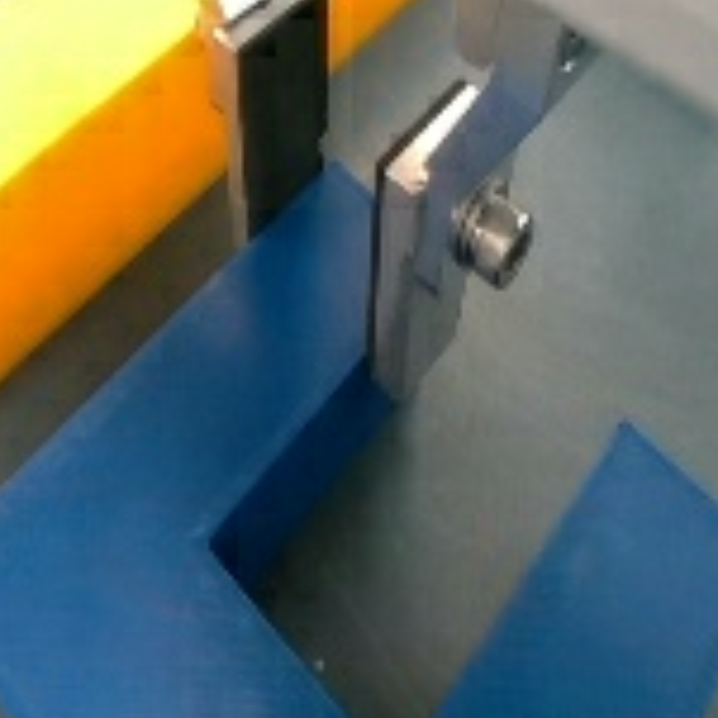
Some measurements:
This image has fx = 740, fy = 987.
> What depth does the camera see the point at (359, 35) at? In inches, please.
8.7 in
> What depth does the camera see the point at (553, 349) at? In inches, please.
7.1 in
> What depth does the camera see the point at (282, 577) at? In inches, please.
5.8 in
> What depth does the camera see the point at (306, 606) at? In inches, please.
5.7 in
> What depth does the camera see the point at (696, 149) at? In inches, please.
8.5 in
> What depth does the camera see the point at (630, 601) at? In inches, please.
5.2 in
